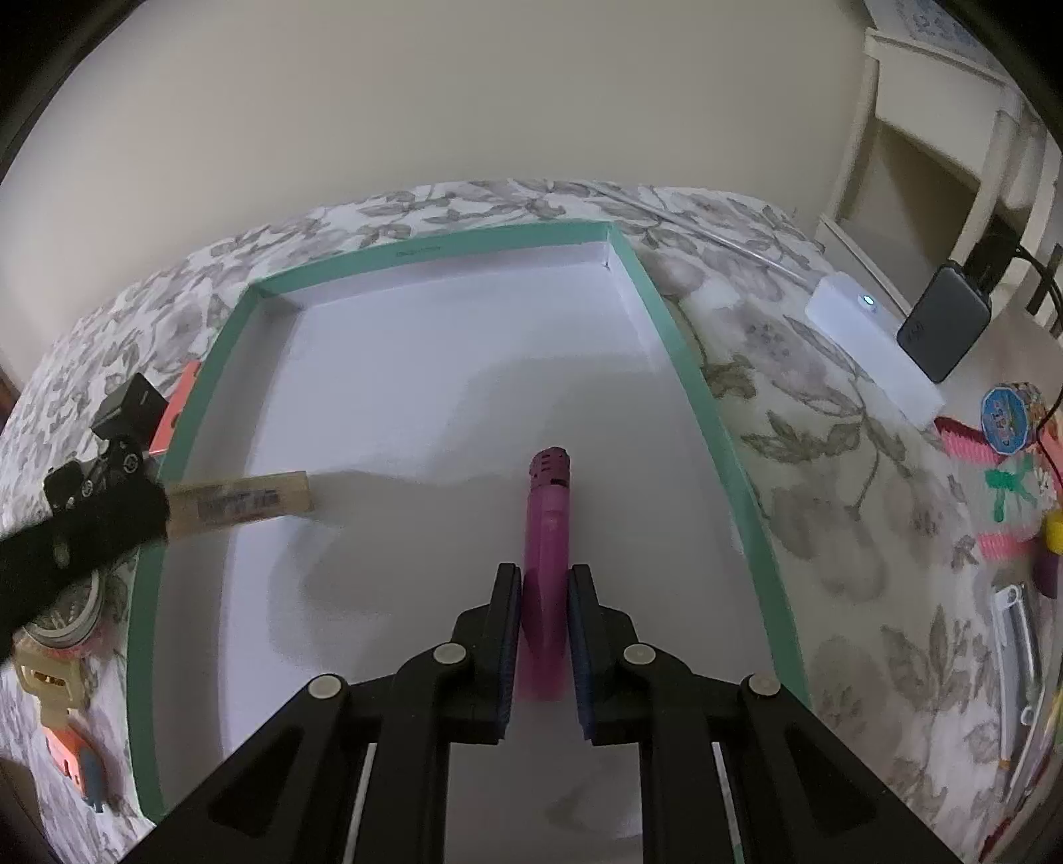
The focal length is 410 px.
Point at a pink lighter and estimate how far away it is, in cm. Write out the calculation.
Position in the image: (544, 616)
Edges: (524, 572), (566, 575)
Apparent size = sqrt((566 - 524)^2 + (575 - 572)^2) = 42 px
True size ≈ 1.2 cm
Distance from the camera = focal length * true size / apparent size = 410 * 1.2 / 42 = 11.7 cm
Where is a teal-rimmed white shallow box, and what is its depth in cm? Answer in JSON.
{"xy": [411, 373], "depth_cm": 18.4}
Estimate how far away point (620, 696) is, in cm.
7.2
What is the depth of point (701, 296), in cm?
21.9
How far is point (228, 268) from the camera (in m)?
0.279
